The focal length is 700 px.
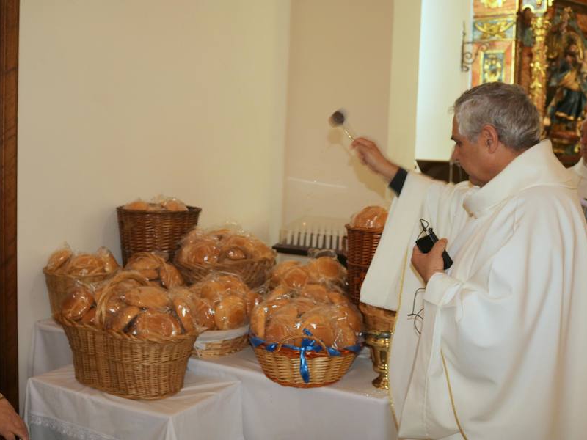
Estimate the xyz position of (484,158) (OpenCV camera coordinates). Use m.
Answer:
(0.64, -0.21, 2.34)

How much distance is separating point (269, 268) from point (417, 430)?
1.70m

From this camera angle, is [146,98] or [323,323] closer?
[323,323]

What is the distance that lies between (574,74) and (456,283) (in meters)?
9.17

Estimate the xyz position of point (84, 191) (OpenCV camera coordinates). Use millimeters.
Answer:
(-1175, -163, 3932)

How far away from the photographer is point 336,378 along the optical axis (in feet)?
9.80

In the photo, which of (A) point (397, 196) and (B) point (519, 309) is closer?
(B) point (519, 309)

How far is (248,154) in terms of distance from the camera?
17.9 feet

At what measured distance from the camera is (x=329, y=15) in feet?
18.6

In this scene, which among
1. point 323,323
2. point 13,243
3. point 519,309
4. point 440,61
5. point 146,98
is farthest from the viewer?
point 440,61

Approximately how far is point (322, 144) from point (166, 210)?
2.04 meters

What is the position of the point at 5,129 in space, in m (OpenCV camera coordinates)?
(-1.40, -0.44, 3.39)

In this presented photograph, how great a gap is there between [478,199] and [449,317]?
43 cm

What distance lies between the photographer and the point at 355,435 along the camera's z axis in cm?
294

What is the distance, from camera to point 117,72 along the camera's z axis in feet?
13.5

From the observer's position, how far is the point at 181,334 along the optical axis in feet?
9.40

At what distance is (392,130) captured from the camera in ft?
18.7

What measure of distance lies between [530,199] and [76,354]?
196cm

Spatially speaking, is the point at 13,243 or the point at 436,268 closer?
the point at 436,268

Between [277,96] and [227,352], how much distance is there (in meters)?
2.97

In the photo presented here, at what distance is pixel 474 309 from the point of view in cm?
220

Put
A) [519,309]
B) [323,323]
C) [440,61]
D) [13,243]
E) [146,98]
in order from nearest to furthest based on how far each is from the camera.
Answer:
1. [519,309]
2. [323,323]
3. [13,243]
4. [146,98]
5. [440,61]

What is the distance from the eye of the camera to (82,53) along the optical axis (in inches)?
152
